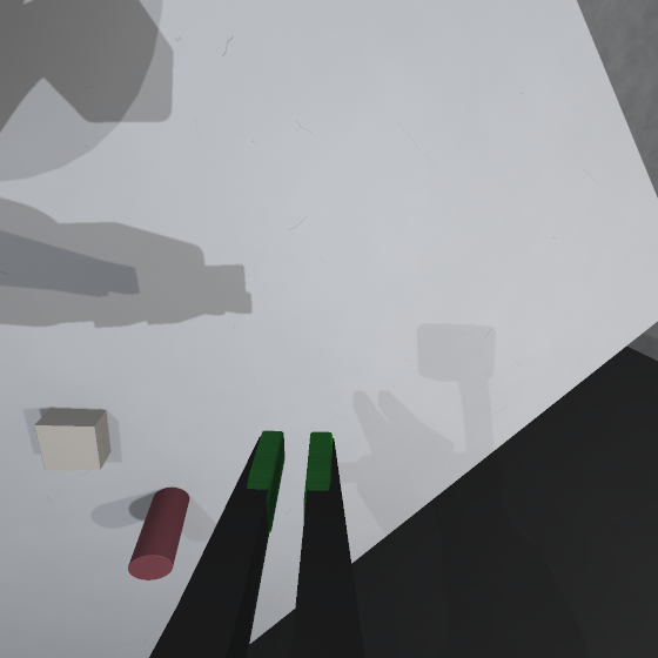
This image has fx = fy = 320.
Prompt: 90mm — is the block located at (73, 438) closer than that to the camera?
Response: no

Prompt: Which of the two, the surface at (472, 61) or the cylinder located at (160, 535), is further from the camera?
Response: the cylinder located at (160, 535)

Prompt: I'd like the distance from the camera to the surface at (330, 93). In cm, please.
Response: 16.1cm

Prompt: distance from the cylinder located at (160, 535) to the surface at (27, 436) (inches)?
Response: 4.4in

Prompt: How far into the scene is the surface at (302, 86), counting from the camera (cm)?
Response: 15.8cm

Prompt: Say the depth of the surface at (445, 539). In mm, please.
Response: 497mm

